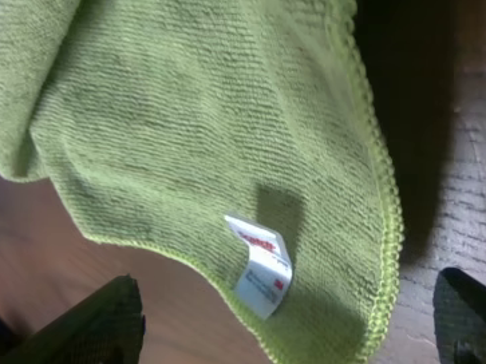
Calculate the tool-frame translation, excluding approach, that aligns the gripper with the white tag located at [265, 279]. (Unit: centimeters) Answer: Go 0.4 cm left and 3.0 cm down.
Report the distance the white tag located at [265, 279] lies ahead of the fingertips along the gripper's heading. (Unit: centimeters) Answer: Around 4.2 cm forward.
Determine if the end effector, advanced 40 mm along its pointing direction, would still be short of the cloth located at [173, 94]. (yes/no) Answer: Yes
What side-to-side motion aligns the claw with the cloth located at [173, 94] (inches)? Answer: Approximately 1.4 in left.
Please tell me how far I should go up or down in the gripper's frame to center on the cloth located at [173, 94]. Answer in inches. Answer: Move the gripper 1.0 in up.
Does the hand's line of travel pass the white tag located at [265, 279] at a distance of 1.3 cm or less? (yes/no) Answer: No
